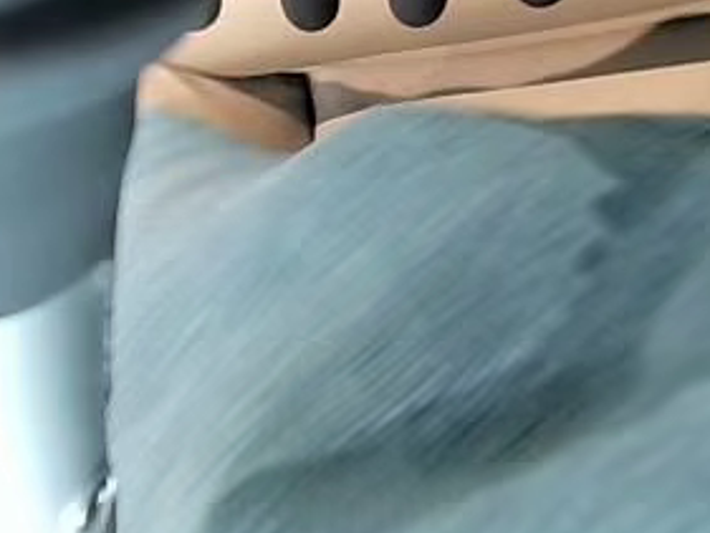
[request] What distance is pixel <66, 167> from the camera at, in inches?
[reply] 2.2
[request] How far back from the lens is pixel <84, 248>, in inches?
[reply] 2.4
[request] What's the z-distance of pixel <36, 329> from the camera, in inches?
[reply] 2.6
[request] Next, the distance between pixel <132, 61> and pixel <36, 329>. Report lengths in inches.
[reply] 1.0
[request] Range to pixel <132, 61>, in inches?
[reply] 2.2
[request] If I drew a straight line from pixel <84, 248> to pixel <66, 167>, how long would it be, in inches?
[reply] 0.4
